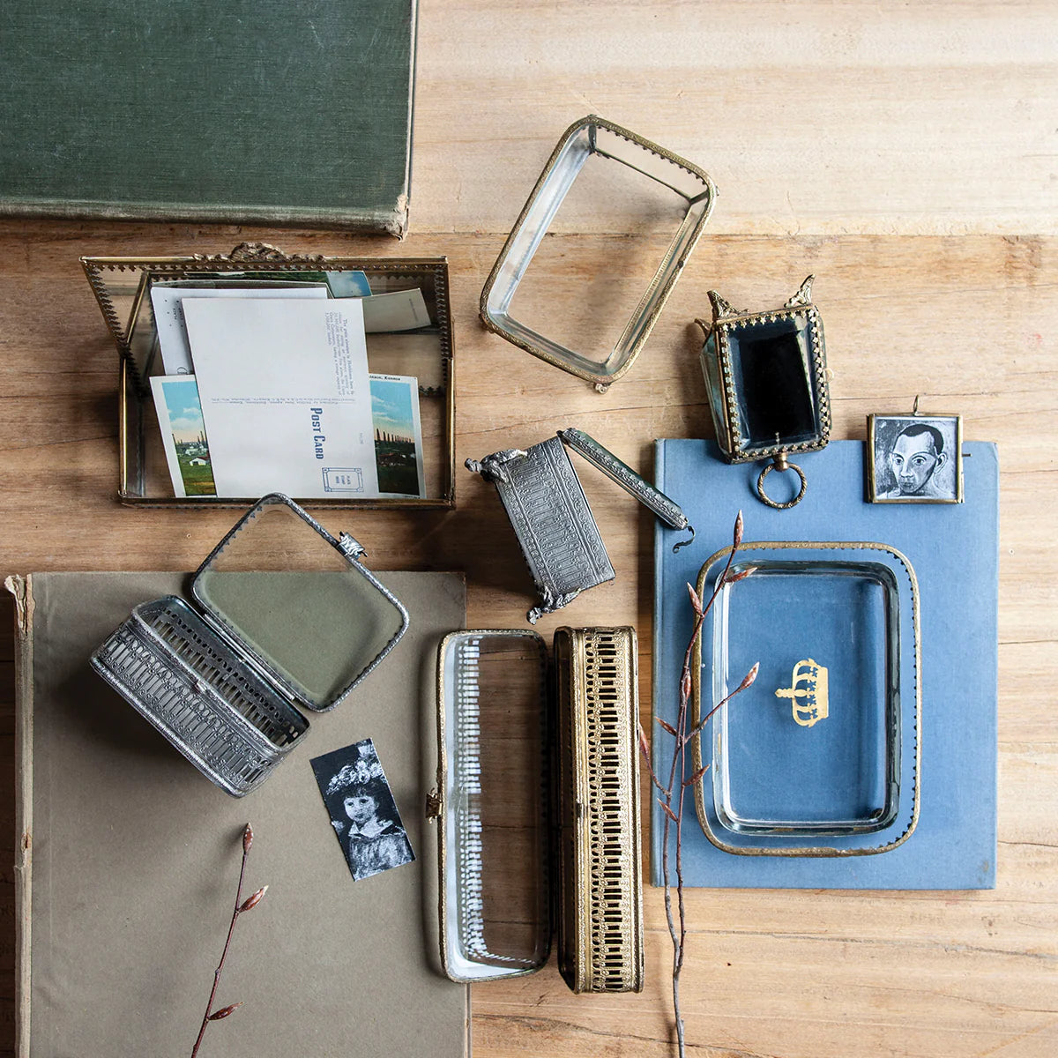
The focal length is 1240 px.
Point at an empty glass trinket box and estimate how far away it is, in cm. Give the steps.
Position in the image: (539, 805)
Edge pixels: (532, 634), (573, 989)
Apparent size = √((573 - 532)² + (989 - 634)²) = 357 px
True size ≈ 17.2 cm
Depth = focal length · true size / apparent size = 1240 · 17.2 / 357 = 59.7 cm
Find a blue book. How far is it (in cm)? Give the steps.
Position in the image: (942, 666)
Edge pixels: (800, 459), (920, 888)
Apparent size = √((920 - 800)² + (888 - 459)²) = 445 px
True size ≈ 22.1 cm
Depth = focal length · true size / apparent size = 1240 · 22.1 / 445 = 61.6 cm
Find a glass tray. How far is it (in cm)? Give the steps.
Position in the image: (808, 702)
Edge pixels: (802, 853), (815, 545)
Apparent size = √((815 - 802)² + (853 - 545)²) = 308 px
True size ≈ 15.4 cm
Depth = focal length · true size / apparent size = 1240 · 15.4 / 308 = 62.0 cm
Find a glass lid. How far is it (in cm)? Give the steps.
Position in the image: (495, 805)
Edge pixels: (495, 630), (495, 977)
Apparent size = 977 - 630 = 347 px
True size ≈ 16.8 cm
Depth = focal length · true size / apparent size = 1240 · 16.8 / 347 = 60.0 cm
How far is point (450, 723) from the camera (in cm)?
60.2
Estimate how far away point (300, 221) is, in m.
0.609
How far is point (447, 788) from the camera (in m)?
0.595
